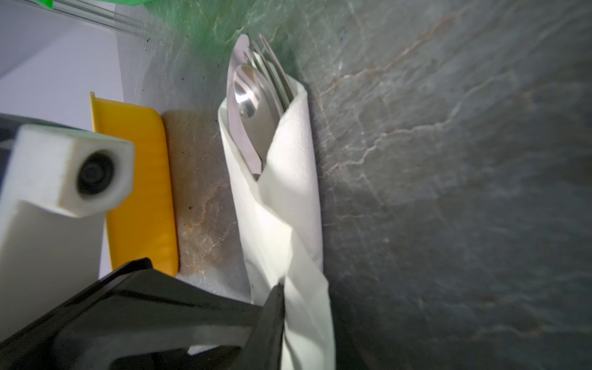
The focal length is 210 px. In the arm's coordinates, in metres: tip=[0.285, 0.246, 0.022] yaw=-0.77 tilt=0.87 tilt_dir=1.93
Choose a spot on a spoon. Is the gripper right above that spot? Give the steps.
Spoon: at (260, 112)
Spot straight below the gripper: (311, 286)
Offset right in the picture ≈ -0.022 m
Offset up in the picture ≈ 0.077 m
Picture right, in the arm's axes = (cos(yaw), sin(yaw)) = (cos(-0.77), sin(-0.77)) = (0.718, -0.696)
Picture up, in the arm's axes = (-sin(yaw), cos(yaw)) = (0.696, 0.718)
Move = offset right × picture right + offset up × picture up = -0.022 × (0.718, -0.696) + 0.077 × (0.696, 0.718) = (0.038, 0.071) m
Goal = tip + move = (0.285, 0.246) + (0.038, 0.071) = (0.323, 0.317) m
Distance to move = √(0.038² + 0.071²) = 0.081 m
Lined up (within 0.02 m)? 0.081 ≥ 0.02, so no
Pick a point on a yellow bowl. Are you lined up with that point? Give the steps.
Yellow bowl: at (140, 222)
Spot straight below the gripper: (311, 286)
Offset right in the picture ≈ -0.223 m
Offset up in the picture ≈ -0.016 m, after correcting for the viewing angle (in raw pixels, the point is above the landing spot)
Picture right, in the arm's axes = (cos(yaw), sin(yaw)) = (cos(-0.77), sin(-0.77)) = (0.718, -0.696)
Picture up, in the arm's axes = (-sin(yaw), cos(yaw)) = (0.696, 0.718)
Move = offset right × picture right + offset up × picture up = -0.223 × (0.718, -0.696) + (-0.016) × (0.696, 0.718) = (-0.171, 0.144) m
Goal = tip + move = (0.285, 0.246) + (-0.171, 0.144) = (0.114, 0.390) m
Distance to move = √((-0.171)² + 0.144²) = 0.224 m
Lined up (within 0.02 m)? 0.224 ≥ 0.02, so no
